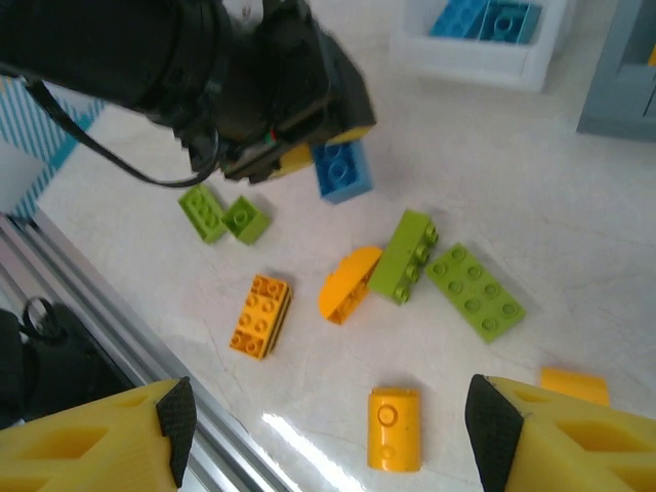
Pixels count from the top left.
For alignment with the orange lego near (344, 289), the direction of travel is right.
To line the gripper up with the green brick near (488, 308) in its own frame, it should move 104 millimetres right and 76 millimetres down.
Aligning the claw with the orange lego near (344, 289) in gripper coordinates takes 13 millimetres right and 80 millimetres down.
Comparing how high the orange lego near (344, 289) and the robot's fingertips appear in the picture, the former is higher.
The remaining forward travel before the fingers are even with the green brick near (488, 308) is 147 millimetres.
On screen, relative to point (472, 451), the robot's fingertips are higher.
